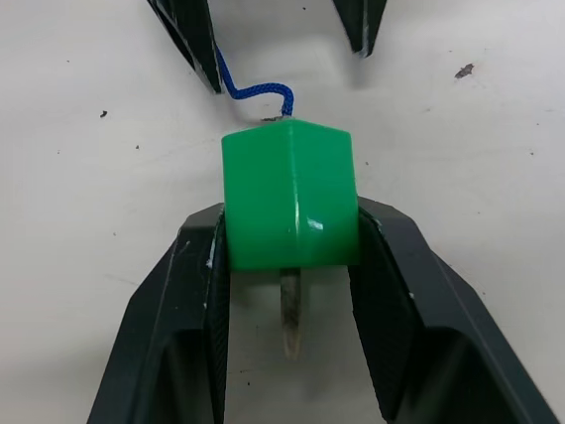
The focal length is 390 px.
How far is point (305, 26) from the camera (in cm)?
11.8
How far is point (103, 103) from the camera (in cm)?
11.2
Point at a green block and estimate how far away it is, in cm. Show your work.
Pixel: (288, 168)
Edge pixels: (286, 119), (294, 266)
Size in pixels = sqrt((294 - 286)^2 + (266 - 119)^2) = 147 px
Real size: about 2.9 cm
Depth = focal length * real size / size in pixels = 390 * 2.9 / 147 = 7.7 cm
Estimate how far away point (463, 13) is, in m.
0.119
